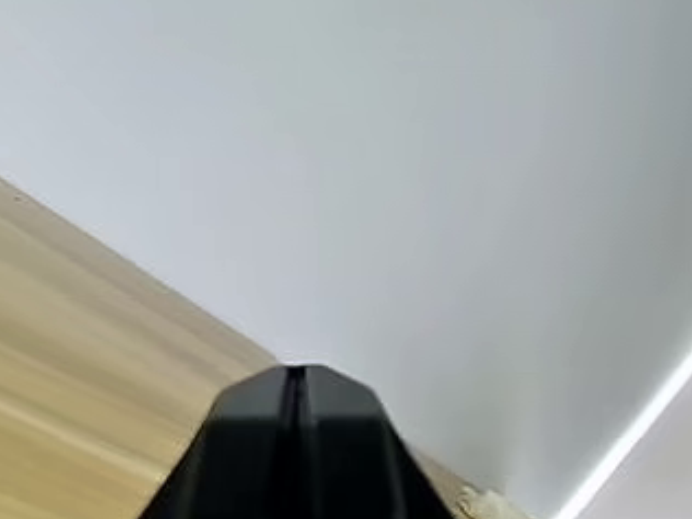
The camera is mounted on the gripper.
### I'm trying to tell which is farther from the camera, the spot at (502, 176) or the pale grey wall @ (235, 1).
The spot at (502, 176)

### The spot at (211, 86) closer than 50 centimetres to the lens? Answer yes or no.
No

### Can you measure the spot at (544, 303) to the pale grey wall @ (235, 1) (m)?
0.545 metres

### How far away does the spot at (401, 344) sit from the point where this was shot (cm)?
84.2 centimetres

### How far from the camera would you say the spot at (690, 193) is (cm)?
93.5 centimetres

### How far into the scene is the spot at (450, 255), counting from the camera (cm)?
82.8 centimetres

